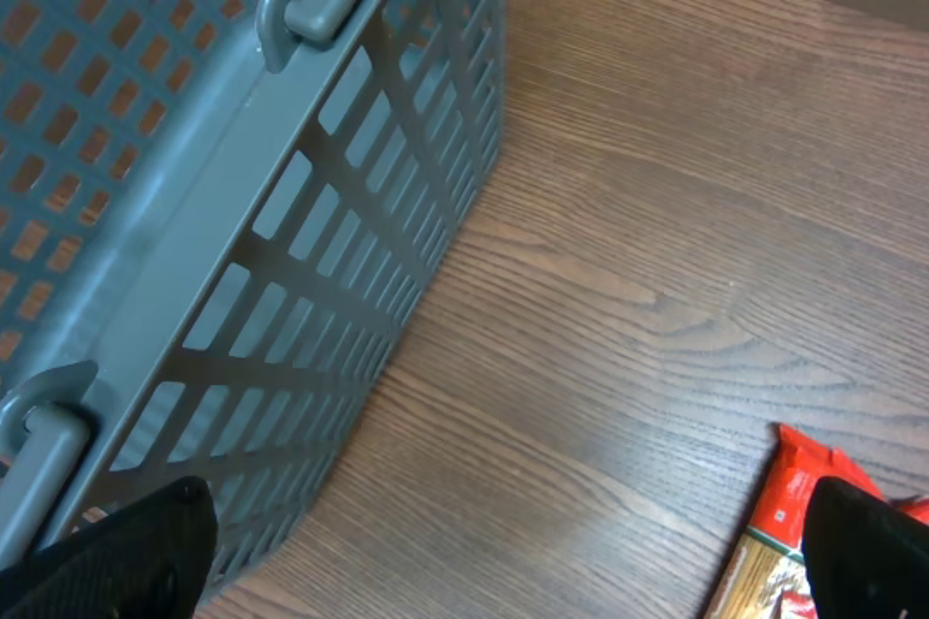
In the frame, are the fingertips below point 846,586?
No
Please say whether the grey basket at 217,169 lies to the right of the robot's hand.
No
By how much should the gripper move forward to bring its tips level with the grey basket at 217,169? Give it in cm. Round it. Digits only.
7
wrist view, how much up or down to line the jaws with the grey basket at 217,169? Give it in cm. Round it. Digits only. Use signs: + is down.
-4
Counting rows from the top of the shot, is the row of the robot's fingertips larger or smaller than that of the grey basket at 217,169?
Larger
